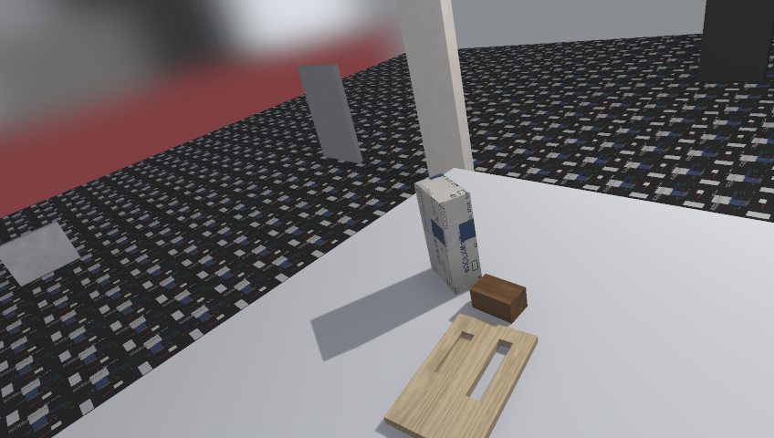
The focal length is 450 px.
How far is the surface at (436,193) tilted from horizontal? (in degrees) 1 degree
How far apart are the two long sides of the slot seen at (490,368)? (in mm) 13 mm
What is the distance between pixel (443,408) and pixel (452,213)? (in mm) 175 mm
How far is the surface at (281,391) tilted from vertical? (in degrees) 90 degrees
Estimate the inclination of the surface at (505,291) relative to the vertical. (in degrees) 90 degrees
